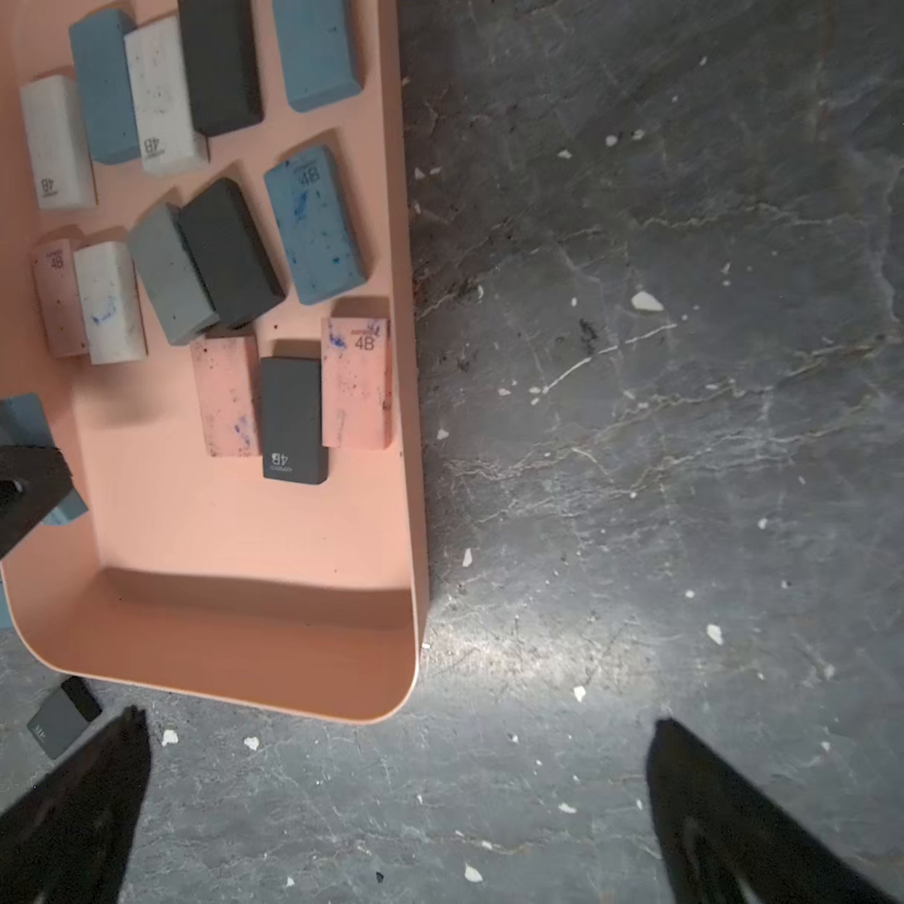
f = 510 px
Query: Which vertical edge of the picture, left or right, is nearest to the black eraser at [291, 431]?
A. right
B. left
Result: B.
Query: If a scanner read this picture from top to bottom, which of the black eraser at [291, 431] or the blue eraser at [302, 183] would get scanned last?
A. the black eraser
B. the blue eraser
Result: A.
